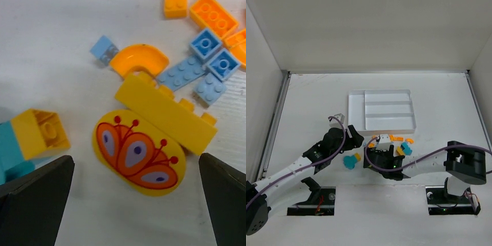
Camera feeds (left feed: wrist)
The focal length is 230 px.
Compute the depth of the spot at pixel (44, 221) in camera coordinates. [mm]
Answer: About 110mm.
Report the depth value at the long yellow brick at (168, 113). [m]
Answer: About 0.133m.
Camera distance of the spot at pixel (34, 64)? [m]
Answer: About 0.200m.
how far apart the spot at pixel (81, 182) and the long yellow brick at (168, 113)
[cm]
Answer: About 9.4cm.
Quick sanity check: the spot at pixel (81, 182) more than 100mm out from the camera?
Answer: Yes.
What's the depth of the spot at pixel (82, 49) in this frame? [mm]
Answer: About 186mm.
